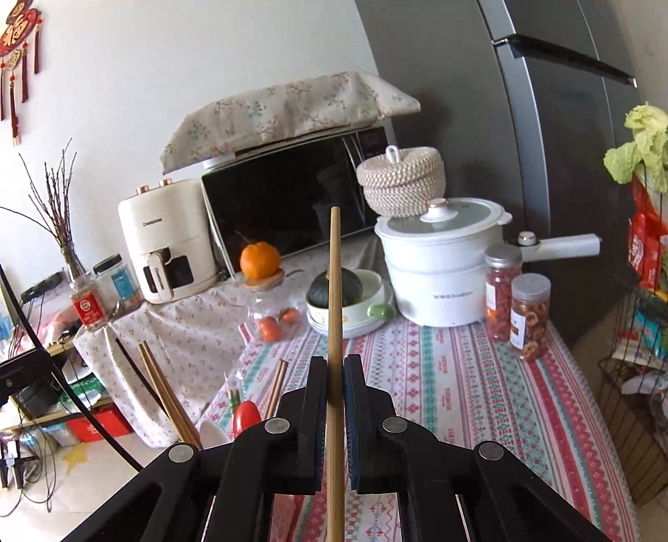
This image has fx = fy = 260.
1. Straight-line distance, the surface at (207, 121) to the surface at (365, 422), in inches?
roughly 26.4 inches
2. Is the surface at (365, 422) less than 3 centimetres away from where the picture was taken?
no
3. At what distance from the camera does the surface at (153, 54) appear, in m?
It's about 0.699 metres away.
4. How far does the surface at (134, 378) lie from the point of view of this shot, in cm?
It's 69.2 centimetres away.
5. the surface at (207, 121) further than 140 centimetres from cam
no
